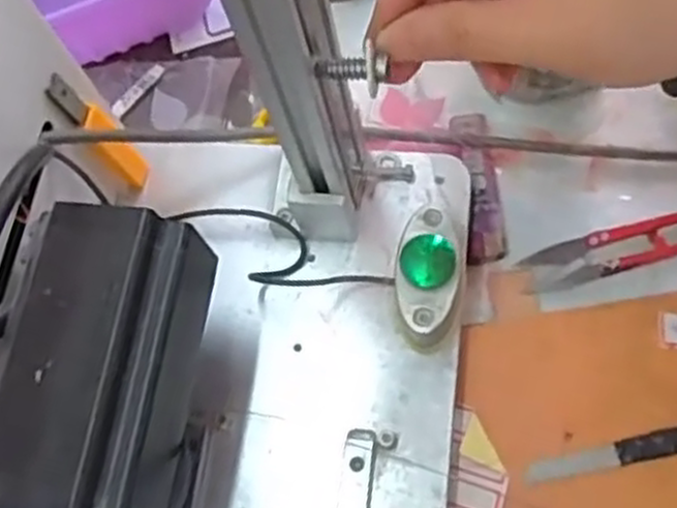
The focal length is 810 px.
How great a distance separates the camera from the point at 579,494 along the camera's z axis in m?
0.344

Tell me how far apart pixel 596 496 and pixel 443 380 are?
7.9cm

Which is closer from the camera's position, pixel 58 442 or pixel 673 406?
pixel 58 442

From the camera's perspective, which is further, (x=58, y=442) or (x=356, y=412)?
(x=356, y=412)

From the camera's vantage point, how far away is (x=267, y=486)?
345mm

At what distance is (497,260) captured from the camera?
38.5cm

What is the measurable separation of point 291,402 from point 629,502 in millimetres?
148

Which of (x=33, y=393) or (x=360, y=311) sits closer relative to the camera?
(x=33, y=393)

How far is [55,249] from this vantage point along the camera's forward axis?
278 mm

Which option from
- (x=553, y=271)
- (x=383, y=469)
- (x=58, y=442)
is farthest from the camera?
(x=553, y=271)

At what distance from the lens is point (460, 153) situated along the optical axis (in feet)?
1.305

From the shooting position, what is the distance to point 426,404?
0.348m

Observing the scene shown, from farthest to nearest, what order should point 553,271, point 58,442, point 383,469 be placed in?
point 553,271 → point 383,469 → point 58,442

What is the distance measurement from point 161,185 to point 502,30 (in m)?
0.211

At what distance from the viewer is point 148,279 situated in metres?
0.277

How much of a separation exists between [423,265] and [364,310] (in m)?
0.046

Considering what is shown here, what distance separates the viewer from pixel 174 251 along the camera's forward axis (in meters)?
0.283

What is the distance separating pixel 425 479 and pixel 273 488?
0.064m

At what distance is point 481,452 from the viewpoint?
13.91 inches

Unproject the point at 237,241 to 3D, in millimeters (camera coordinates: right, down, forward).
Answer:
(-49, -6, 393)

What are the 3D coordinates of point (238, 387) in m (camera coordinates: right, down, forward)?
(-0.044, 0.059, 0.358)

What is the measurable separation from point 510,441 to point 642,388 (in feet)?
0.207

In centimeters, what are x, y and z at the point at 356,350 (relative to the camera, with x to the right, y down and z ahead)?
(0.8, 4.3, 36.2)
